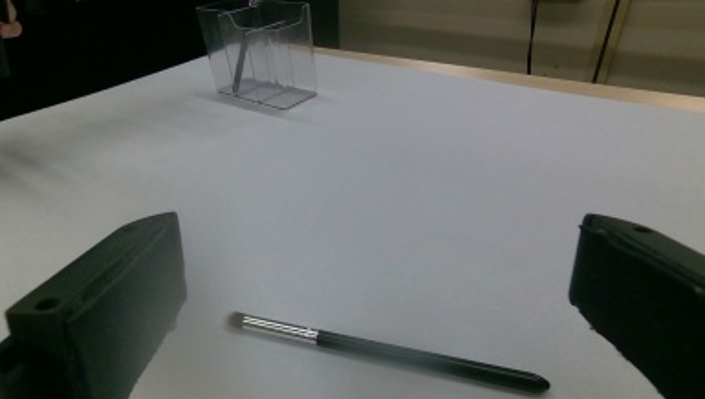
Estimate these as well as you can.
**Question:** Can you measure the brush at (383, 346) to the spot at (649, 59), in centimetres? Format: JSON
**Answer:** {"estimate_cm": 153.7}

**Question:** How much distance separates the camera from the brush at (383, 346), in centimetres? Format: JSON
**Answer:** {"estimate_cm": 18.9}

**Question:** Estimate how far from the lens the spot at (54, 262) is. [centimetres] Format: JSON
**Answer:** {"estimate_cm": 25.7}

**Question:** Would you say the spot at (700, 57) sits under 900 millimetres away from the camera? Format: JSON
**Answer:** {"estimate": false}

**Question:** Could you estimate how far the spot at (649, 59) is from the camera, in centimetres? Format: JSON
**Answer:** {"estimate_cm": 129.4}

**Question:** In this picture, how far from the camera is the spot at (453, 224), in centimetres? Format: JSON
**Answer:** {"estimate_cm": 26.5}

